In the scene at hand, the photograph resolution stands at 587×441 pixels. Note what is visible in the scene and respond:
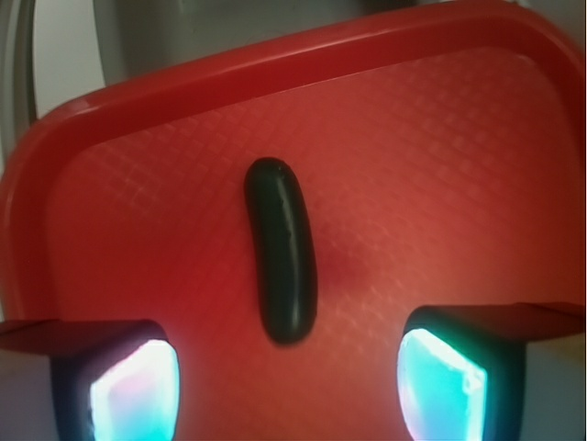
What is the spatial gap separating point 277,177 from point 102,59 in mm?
127

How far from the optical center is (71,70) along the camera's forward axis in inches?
6.31

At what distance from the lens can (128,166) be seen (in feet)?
0.47

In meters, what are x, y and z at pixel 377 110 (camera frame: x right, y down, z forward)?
(0.046, -0.053, 0.139)

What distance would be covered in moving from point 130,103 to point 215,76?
0.04 m

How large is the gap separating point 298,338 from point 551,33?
0.18m

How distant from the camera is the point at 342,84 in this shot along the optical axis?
5.55 inches

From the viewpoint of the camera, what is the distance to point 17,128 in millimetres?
155

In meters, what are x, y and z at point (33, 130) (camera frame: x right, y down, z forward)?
(-0.120, -0.046, 0.138)

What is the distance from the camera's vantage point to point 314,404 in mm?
134

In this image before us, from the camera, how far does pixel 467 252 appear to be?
0.13m

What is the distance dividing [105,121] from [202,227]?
0.07 metres

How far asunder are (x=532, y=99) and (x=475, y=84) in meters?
0.03

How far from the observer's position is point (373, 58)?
13.6 cm

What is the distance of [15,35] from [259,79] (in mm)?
171

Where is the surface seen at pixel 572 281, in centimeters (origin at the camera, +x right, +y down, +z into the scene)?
(14.1, 2.7, 13.0)

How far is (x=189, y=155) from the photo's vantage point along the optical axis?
143 millimetres

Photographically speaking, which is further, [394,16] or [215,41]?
[215,41]

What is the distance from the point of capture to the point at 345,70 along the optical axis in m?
0.14
